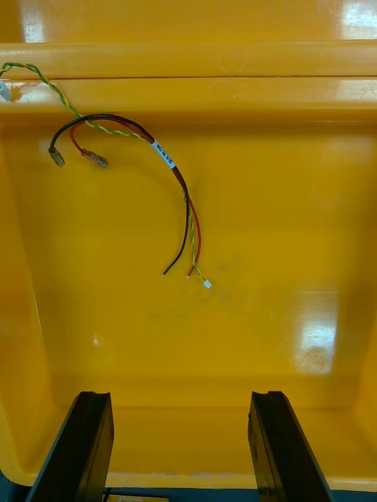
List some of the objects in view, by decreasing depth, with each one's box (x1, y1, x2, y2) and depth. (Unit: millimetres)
1. wire harness: [0, 62, 211, 289], 178 mm
2. yellow plastic bin: [0, 0, 377, 491], 158 mm

